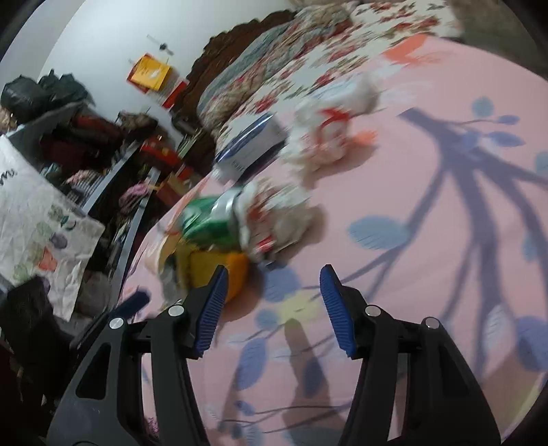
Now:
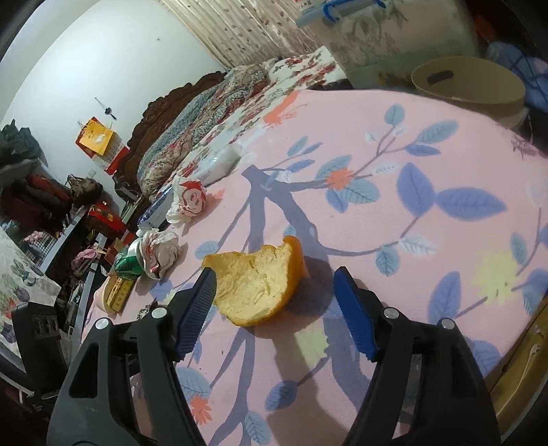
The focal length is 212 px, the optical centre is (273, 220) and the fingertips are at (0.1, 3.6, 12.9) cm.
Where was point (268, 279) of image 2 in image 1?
out of view
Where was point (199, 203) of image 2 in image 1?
[344, 146]
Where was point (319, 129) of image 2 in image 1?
[501, 96]
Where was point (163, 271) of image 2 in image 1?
[278, 250]
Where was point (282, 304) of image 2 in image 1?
out of view
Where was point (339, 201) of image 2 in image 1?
out of view
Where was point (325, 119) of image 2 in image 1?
[500, 85]
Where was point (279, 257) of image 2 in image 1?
out of view
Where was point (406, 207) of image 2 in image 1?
out of view
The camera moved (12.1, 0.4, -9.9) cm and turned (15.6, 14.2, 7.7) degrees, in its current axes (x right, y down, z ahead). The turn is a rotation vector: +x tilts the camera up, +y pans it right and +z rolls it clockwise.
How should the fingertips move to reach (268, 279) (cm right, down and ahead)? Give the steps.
Same point in image 1: out of view, so can't triangulate
Depth by eye ~ 13.4 cm
Right of the camera ~ -0.4 cm
Down from the camera ~ 3.9 cm
Offset = (right, down, depth) - fingertips = (-0.4, 3.9, 13.4) - (0.1, 3.6, 12.9) = (-0.5, 0.3, 0.5) cm
Between the fingers? yes
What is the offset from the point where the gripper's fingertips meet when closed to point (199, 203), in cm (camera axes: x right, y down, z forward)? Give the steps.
Same point in image 1: (344, 146)
Lens distortion: too large to triangulate
Depth by eye ~ 29.7 cm
Right of the camera ~ -11.0 cm
Down from the camera ~ -2.4 cm
Offset = (right, down, depth) - fingertips = (-11.0, -2.4, 29.7) - (0.1, 3.6, 12.9) = (-11.1, -6.0, 16.8) cm
Between the fingers? no
